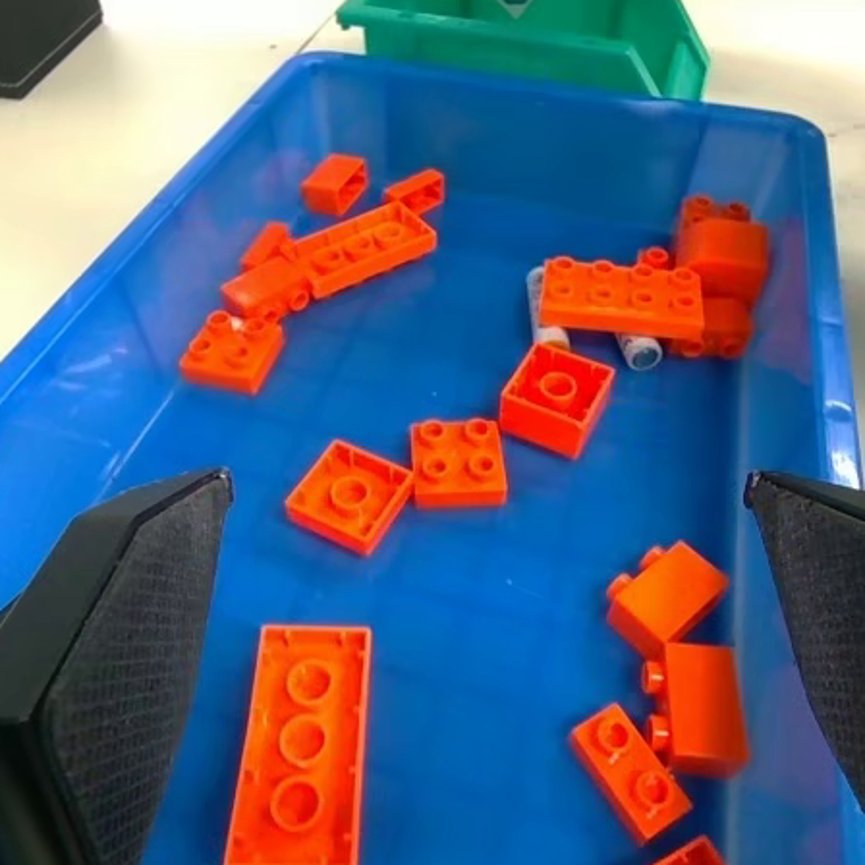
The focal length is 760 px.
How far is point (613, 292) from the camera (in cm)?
28.5
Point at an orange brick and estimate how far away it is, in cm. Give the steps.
Pixel: (294, 827)
Endpoints: (244, 748), (364, 755)
Size in the image = √((364 - 244)² + (755 - 748)²) = 120 px
True size ≈ 2.9 cm
Depth = focal length × true size / size in the image = 760 × 2.9 / 120 = 18.4 cm
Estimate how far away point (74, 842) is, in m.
0.061
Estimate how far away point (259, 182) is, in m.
0.318
